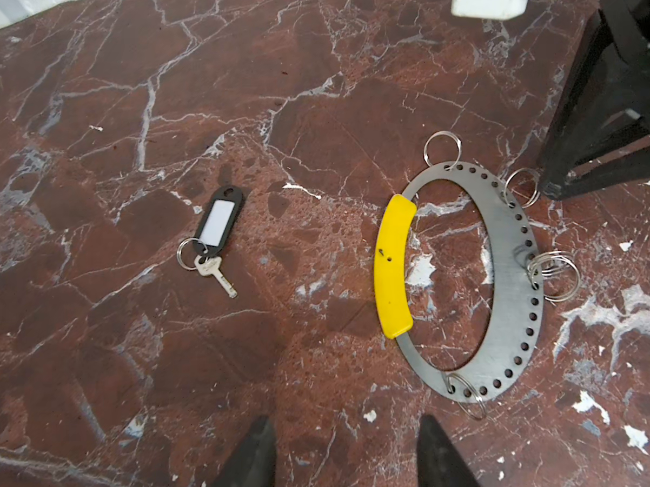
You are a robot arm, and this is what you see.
Which way, left or right, should the view swing so the shot moves off the black-fob key at pixel (x=229, y=199) and onto the yellow segment at pixel (x=391, y=294)? right
To keep a tool well away from the yellow segment at pixel (x=391, y=294), on which side of the black-fob key at pixel (x=229, y=199) should it wait, left or right in the image? left
